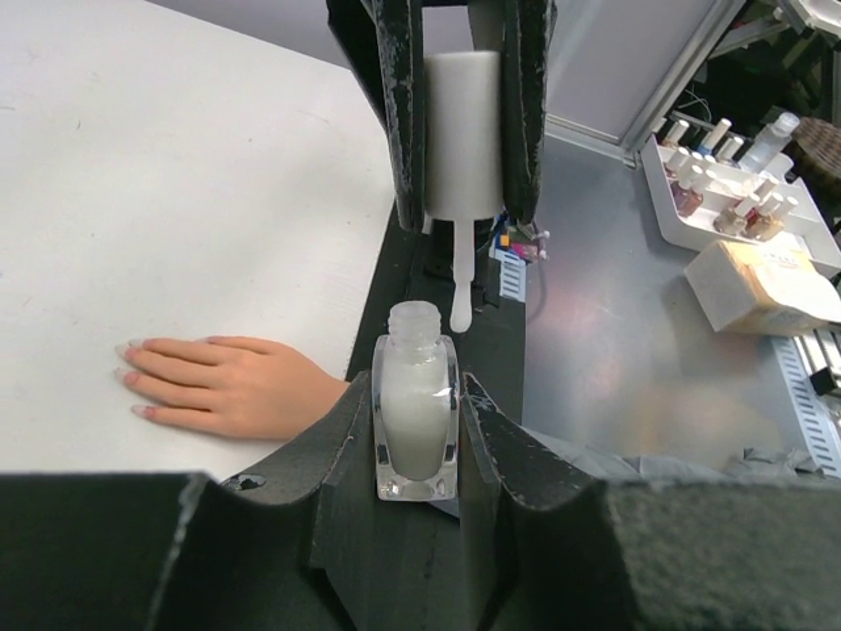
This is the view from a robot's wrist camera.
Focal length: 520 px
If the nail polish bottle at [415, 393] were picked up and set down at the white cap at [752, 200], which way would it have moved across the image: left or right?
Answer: right
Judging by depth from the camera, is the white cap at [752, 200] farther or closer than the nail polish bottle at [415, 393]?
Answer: farther
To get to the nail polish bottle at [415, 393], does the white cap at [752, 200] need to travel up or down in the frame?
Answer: down
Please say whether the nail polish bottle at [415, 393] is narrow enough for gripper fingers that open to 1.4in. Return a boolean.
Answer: true
